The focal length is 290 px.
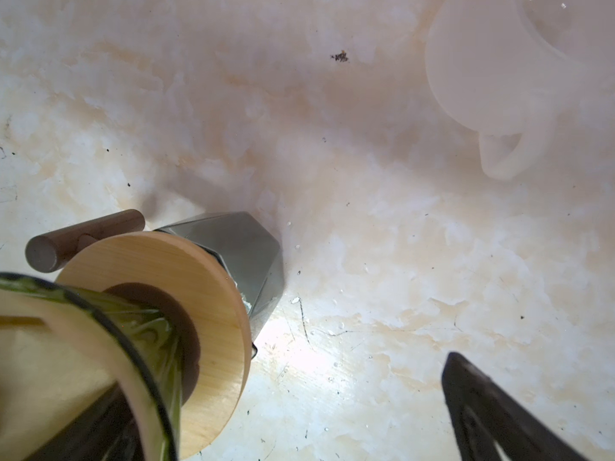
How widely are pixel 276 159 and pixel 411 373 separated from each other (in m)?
0.19

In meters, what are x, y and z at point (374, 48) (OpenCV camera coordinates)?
(0.050, -0.129, 0.208)

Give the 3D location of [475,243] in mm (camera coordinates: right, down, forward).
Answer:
(126, 8, 220)

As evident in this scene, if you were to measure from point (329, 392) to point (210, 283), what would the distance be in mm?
165

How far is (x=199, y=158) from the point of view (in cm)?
22.8

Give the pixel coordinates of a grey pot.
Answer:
(243,251)

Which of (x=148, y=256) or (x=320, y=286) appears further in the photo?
(x=320, y=286)

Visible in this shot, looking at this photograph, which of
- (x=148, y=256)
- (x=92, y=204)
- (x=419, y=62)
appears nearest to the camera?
(x=148, y=256)

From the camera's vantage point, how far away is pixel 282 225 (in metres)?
0.23

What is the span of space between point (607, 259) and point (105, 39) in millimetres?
417

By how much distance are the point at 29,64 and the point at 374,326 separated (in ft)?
1.16

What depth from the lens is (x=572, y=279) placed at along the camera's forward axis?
0.714ft

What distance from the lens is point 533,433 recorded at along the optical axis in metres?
0.07

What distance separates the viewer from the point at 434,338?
0.756 ft

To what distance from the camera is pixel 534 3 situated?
19.6 cm

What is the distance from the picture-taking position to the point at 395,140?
21.5 cm

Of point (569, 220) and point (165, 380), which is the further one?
point (569, 220)

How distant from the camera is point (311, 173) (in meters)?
0.22
